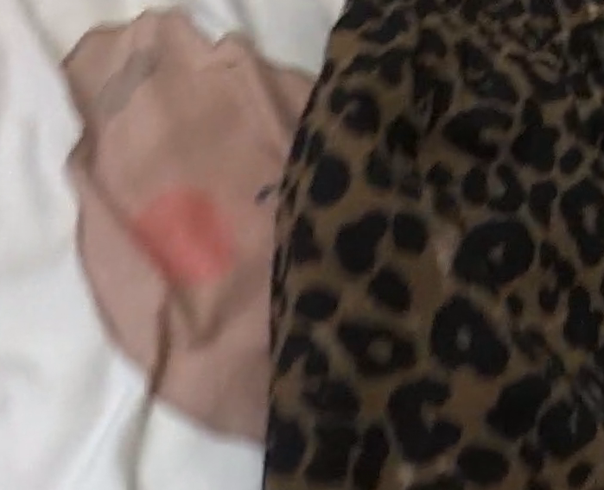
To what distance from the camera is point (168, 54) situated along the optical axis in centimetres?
26.7

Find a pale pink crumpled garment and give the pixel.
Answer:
[169,166]

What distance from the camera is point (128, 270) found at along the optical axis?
0.23 metres

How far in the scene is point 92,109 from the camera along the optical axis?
0.25 m

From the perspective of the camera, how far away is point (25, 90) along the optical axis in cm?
24.3

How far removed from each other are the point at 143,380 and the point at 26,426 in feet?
0.15

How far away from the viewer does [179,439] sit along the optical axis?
8.22 inches

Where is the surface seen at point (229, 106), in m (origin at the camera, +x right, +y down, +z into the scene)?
(-0.031, -0.059, 0.265)

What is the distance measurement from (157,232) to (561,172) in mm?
165

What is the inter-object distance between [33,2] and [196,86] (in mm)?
93

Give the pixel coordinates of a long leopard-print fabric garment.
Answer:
(515, 294)

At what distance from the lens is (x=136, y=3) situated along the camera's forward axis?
0.28 metres

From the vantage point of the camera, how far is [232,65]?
27.2cm

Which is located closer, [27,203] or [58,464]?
[58,464]

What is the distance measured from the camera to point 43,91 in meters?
0.24

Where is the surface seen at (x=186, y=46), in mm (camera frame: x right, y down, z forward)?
(-52, -90, 271)

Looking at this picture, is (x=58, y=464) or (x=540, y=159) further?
(x=540, y=159)

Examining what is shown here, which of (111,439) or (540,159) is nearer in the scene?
(111,439)

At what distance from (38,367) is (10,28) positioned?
153 mm
